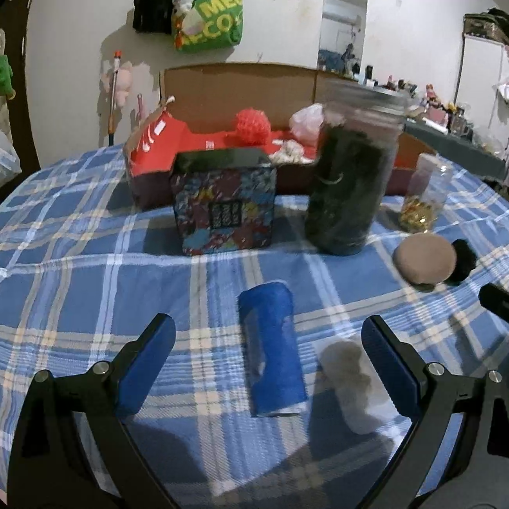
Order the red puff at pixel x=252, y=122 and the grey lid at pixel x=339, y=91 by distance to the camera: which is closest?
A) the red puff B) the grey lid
B
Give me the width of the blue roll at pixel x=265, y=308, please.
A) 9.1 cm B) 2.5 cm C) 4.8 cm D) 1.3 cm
B
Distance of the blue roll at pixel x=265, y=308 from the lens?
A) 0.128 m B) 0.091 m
A
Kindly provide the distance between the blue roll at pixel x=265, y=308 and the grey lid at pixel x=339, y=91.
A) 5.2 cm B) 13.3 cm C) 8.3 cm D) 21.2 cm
B
